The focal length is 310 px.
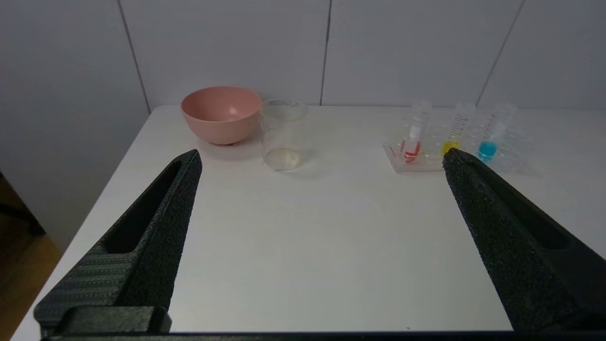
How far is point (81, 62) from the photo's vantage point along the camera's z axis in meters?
0.621

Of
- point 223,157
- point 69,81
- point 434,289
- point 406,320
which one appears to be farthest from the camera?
point 69,81

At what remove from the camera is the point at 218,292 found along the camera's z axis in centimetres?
35.7

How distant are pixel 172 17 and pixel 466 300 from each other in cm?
67.3

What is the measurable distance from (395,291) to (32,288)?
4.468 ft

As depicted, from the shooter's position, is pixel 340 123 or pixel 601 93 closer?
pixel 340 123

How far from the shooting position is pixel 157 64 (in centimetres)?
64.3

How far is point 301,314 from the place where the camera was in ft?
1.118

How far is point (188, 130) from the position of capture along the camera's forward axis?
611mm

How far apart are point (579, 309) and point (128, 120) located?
32.41 inches

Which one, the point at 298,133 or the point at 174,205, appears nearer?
the point at 174,205

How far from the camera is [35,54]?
0.600 metres

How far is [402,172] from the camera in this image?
539 mm

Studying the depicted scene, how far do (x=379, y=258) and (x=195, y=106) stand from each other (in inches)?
16.83

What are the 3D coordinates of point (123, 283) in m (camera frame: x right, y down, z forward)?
(-0.038, 0.025, 0.066)

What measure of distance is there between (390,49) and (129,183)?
579mm

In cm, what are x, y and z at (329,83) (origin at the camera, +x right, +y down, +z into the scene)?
(6.8, -19.7, 70.6)

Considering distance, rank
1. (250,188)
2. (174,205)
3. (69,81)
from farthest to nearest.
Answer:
(69,81) → (250,188) → (174,205)

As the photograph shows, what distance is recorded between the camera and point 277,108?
0.532 m

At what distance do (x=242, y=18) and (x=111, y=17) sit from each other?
0.246 m

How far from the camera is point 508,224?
0.082 meters

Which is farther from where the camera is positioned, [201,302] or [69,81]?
[69,81]

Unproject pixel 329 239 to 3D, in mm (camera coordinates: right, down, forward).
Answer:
(41, 99, 424)
